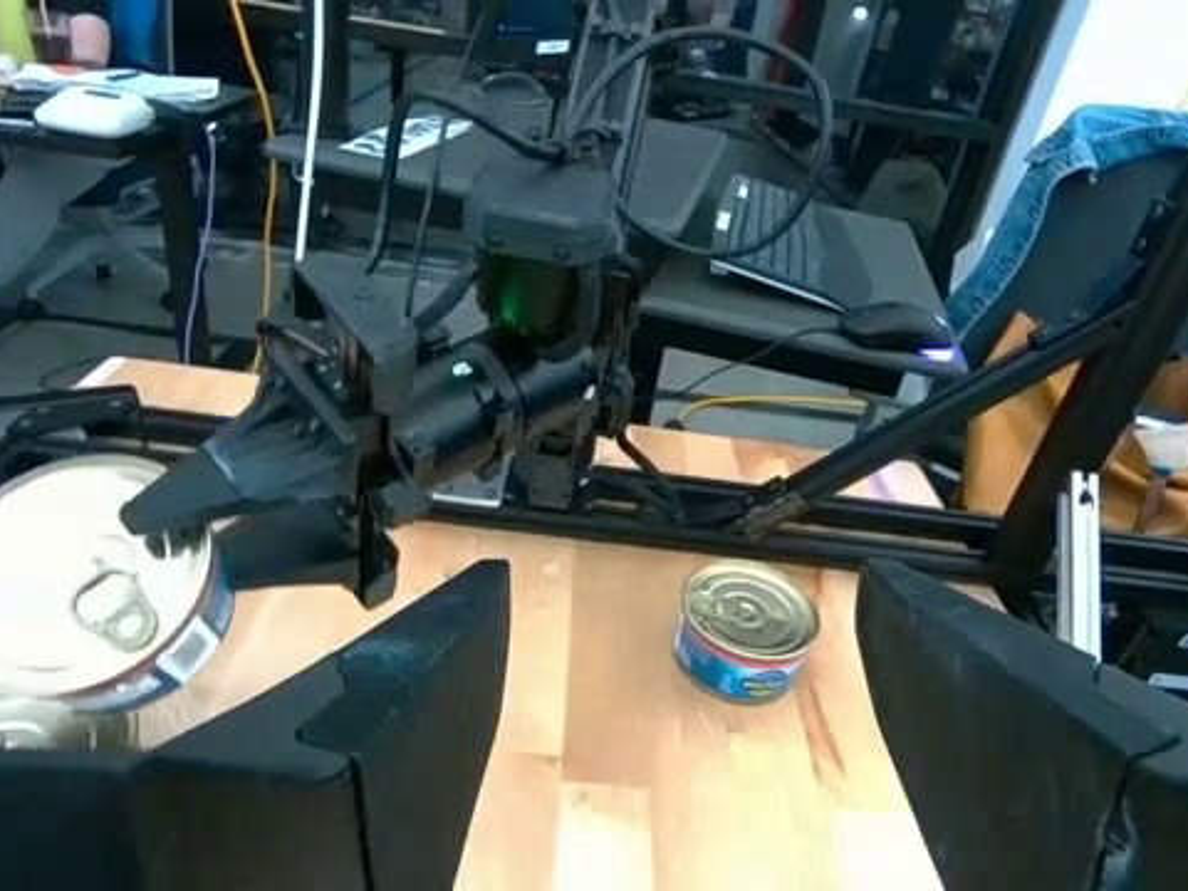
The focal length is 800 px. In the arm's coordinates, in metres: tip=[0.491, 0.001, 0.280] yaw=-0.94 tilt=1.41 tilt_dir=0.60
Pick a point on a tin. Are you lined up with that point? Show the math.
Tin: pixel (80, 619)
Spot straight below the gripper: below the picture
Gap right in the picture ~ -0.176 m
Gap up in the picture ~ 0.125 m
Picture right, in the arm's axes = (cos(yaw), sin(yaw)) = (cos(-0.94), sin(-0.94)) = (0.590, -0.808)
Picture up, in the arm's axes = (-sin(yaw), cos(yaw)) = (0.808, 0.590)
Move = gap right * picture right + gap up * picture up = -0.176 * (0.590, -0.808) + 0.125 * (0.808, 0.590) = (-0.003, 0.216) m
Goal = tip + move = (0.491, 0.001) + (-0.003, 0.216) = (0.488, 0.217) m
Distance to move = sqrt((-0.003)**2 + 0.216**2) = 0.216 m
Lined up (within 0.02 m)? 0.216 >= 0.02, so no
